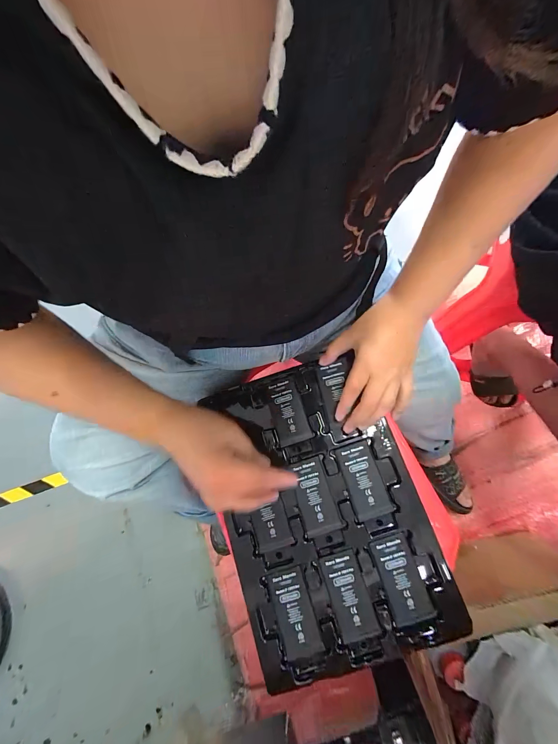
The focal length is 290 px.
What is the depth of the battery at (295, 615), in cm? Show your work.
Edges: (280, 572), (308, 660)
Actual size ≈ 10.3 cm
Apparent size = √((308 - 280)² + (660 - 572)²) = 92 px
Depth = focal length · actual size / apparent size = 290 · 10.3 / 92 = 32.5 cm
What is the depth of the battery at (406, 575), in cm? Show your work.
Edges: (380, 538), (417, 625)
Actual size ≈ 10.3 cm
Apparent size = √((417 - 380)² + (625 - 538)²) = 95 px
Depth = focal length · actual size / apparent size = 290 · 10.3 / 95 = 31.4 cm
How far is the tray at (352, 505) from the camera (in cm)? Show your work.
Edges: (292, 367), (374, 664)
Actual size ≈ 36.7 cm
Apparent size = √((374 - 292)² + (664 - 367)²) = 308 px
Depth = focal length · actual size / apparent size = 290 · 36.7 / 308 = 34.6 cm
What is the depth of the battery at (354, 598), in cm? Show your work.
Edges: (334, 555), (364, 641)
Actual size ≈ 10.1 cm
Apparent size = √((364 - 334)² + (641 - 555)²) = 91 px
Depth = focal length · actual size / apparent size = 290 · 10.1 / 91 = 32.2 cm
